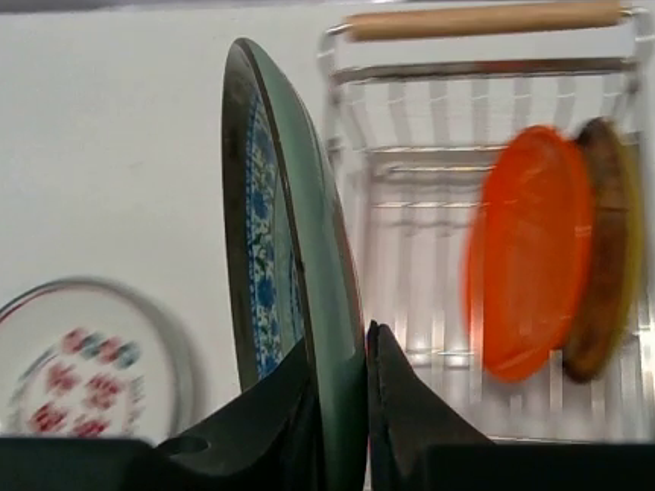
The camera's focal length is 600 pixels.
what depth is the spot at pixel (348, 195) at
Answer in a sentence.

The distance between the lens and the spot at pixel (348, 195) is 494 millimeters.

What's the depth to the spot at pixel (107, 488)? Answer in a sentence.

The depth of the spot at pixel (107, 488) is 33 millimeters.

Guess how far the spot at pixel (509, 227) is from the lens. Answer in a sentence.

The spot at pixel (509, 227) appears at a camera distance of 362 millimeters.

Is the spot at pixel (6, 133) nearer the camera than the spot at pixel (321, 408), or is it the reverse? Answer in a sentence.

Between the spot at pixel (6, 133) and the spot at pixel (321, 408), the lens is nearest to the spot at pixel (321, 408).

